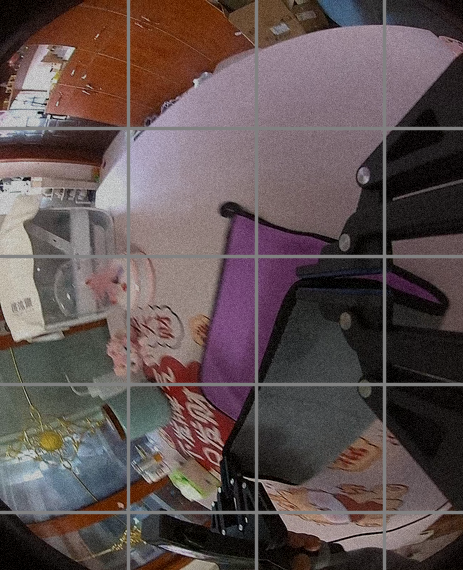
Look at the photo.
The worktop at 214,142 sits 0.251 m from the camera.
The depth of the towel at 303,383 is 0.166 m.
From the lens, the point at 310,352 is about 0.147 m away.
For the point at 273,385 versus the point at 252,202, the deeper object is the point at 252,202.
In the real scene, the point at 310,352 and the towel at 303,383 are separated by 0.039 m, point to point.
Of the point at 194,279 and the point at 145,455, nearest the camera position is the point at 194,279.
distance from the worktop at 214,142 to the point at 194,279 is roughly 0.196 m
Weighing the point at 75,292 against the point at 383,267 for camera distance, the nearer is the point at 383,267.
